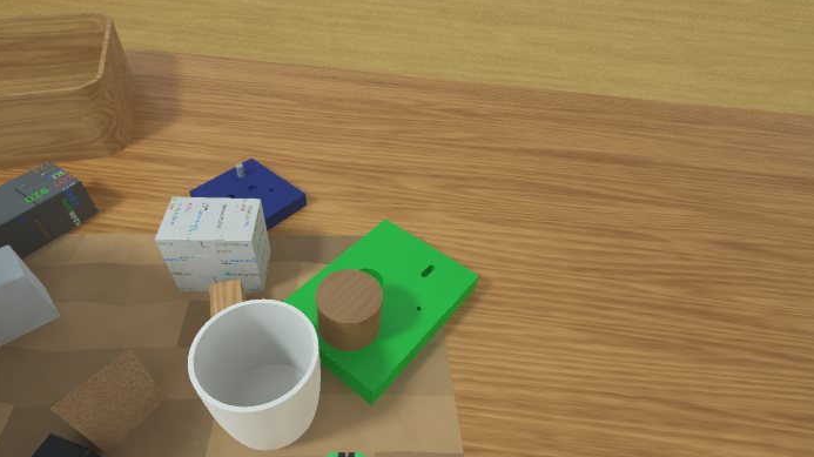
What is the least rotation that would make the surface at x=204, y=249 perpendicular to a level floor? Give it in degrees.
0 deg
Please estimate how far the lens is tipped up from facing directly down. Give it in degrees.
46 deg
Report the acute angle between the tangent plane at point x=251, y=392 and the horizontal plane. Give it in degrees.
0 deg
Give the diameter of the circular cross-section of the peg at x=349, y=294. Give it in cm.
5.0 cm
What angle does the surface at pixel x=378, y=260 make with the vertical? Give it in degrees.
90 deg
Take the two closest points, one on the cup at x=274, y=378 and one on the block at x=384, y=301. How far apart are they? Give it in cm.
1.2 cm
